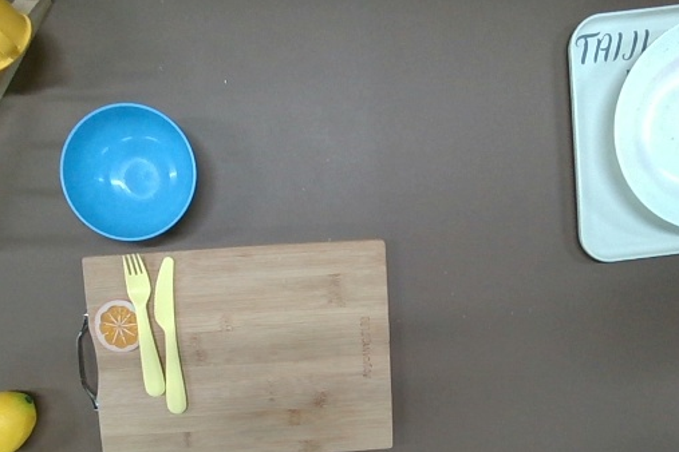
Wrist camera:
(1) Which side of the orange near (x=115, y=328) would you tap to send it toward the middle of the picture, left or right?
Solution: left
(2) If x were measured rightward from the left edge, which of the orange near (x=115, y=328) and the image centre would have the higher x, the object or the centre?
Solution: the centre
